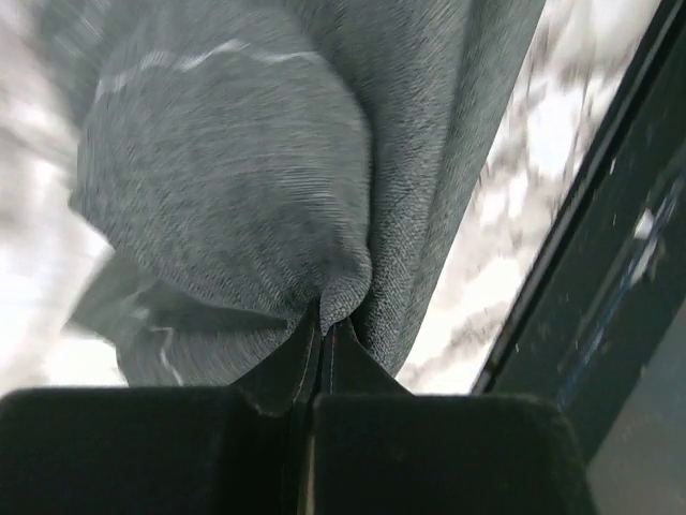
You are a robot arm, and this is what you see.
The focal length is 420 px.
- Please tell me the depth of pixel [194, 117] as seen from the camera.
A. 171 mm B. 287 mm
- A.
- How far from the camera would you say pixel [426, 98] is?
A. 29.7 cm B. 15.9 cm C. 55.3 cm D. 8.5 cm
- B.
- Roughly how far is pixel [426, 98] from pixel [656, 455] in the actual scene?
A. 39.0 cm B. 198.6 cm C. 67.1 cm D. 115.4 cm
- A.
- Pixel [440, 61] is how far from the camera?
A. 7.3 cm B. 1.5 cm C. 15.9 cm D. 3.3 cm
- C.
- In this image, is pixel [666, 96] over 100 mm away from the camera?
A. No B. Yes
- B.
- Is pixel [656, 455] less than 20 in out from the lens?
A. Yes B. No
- A.
